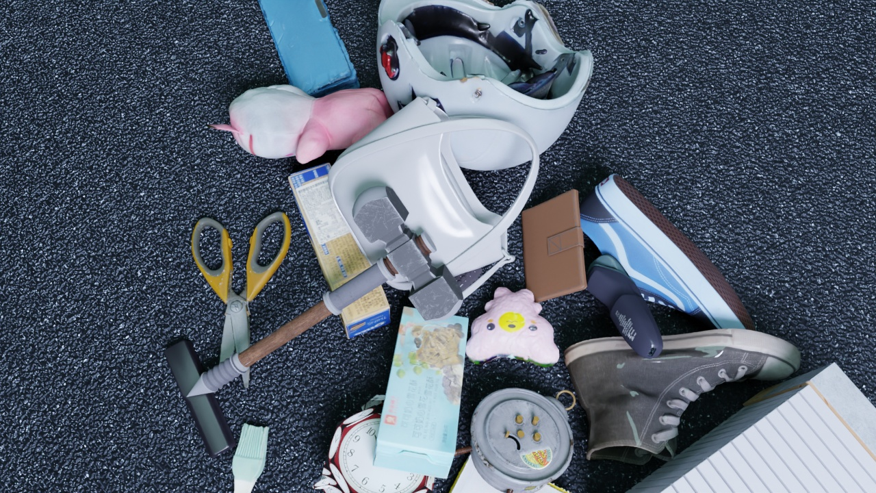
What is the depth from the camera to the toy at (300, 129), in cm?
77.8
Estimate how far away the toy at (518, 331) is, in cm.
70.3
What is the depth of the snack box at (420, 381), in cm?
64.6
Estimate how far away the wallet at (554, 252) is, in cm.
73.0
